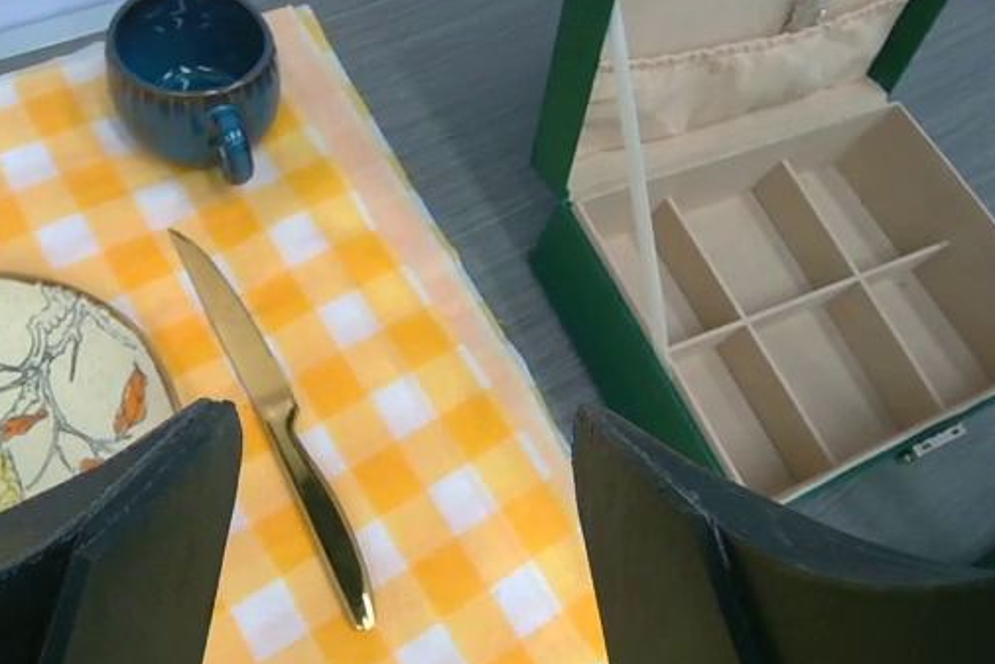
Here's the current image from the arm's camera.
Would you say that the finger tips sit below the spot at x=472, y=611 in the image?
no
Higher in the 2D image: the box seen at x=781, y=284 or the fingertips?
the box seen at x=781, y=284
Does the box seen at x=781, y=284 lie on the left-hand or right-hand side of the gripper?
right
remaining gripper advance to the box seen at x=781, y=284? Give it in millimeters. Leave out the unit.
218
